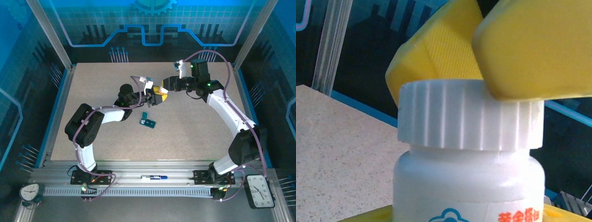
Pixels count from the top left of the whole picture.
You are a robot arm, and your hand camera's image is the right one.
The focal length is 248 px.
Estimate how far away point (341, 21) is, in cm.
62.1
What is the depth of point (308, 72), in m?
0.637
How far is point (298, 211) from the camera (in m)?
0.322
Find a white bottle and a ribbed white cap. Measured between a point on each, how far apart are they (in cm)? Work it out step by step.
White bottle: at (466, 189), depth ≈ 5.4 cm
Ribbed white cap: at (470, 116), depth ≈ 5.3 cm
Gap across the image ≈ 1.6 cm
Depth gap = 5.4 - 5.3 = 0.1 cm
Distance = √(gap across the image² + depth gap²) = √(1.6² + 0.1²) = 1.6 cm
